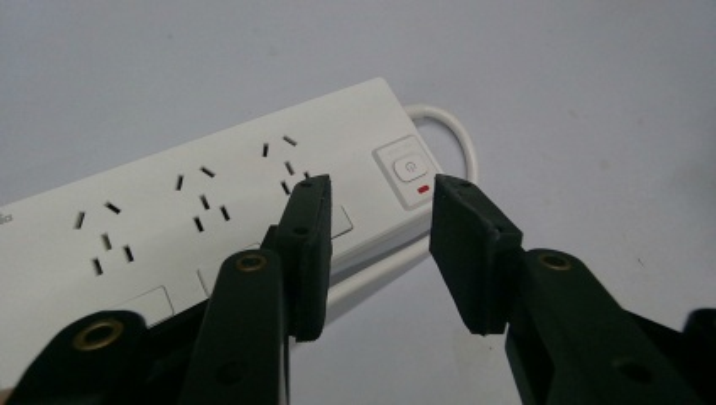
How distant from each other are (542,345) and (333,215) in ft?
0.402

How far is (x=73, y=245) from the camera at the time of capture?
6.20 inches

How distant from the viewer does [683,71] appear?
309 mm

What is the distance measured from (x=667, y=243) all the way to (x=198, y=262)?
0.946ft

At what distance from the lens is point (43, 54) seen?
213 mm

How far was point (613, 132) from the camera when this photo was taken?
268 millimetres

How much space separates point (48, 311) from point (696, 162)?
40.8 cm

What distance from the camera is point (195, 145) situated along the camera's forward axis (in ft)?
0.599

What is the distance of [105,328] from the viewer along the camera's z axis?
0.061 meters

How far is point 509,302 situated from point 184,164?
159 mm

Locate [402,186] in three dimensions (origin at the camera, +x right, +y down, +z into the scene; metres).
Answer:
(0.023, -0.009, 0.190)

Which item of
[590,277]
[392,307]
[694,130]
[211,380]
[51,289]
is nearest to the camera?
[211,380]

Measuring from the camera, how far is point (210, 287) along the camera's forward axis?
0.528 feet

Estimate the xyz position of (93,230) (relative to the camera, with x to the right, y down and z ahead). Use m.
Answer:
(-0.117, 0.012, 0.161)

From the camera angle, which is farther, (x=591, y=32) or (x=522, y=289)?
(x=591, y=32)

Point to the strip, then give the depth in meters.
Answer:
(169, 220), 0.168 meters

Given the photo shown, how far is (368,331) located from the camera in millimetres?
187

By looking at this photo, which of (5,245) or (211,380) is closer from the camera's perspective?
(211,380)
